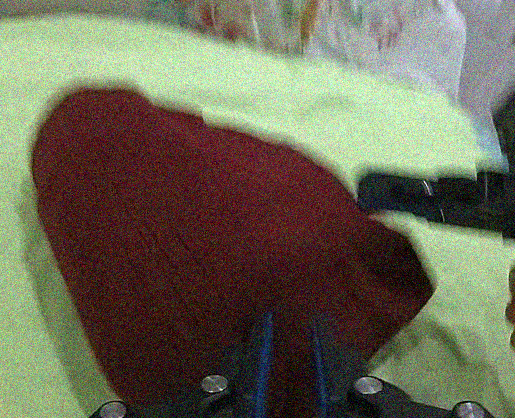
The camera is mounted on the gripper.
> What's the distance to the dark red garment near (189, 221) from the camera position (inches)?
6 inches
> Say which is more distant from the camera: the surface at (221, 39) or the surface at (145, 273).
the surface at (221, 39)
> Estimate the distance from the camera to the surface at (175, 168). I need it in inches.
7 inches
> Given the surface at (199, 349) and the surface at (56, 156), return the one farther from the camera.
the surface at (56, 156)
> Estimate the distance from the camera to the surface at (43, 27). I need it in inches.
15 inches
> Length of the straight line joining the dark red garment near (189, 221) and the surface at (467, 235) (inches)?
16 inches
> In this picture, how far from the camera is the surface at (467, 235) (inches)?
16 inches
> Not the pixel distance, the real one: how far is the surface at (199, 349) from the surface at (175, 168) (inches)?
4 inches
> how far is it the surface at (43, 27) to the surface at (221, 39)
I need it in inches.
13 inches
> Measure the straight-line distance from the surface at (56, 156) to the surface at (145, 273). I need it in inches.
4 inches
